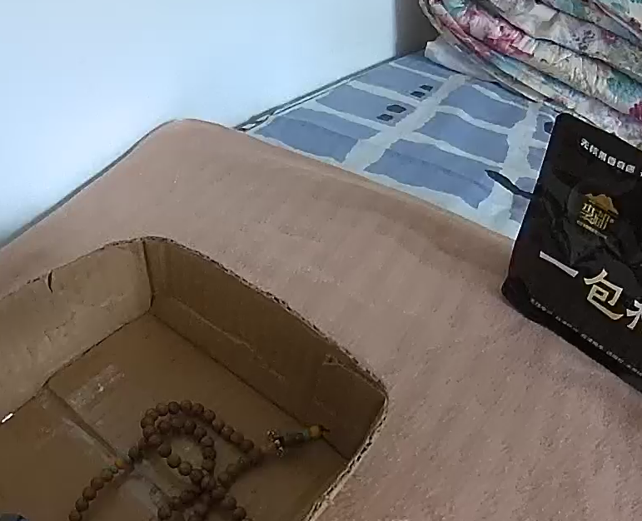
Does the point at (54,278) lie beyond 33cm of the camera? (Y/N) N.
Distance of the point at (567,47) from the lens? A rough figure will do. About 83cm from the camera.
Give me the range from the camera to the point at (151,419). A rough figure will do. I'd estimate 23cm.
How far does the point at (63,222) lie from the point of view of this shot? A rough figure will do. Looks like 38cm.
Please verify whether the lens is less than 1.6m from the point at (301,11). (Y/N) Y.
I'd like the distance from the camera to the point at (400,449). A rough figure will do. Around 26cm.
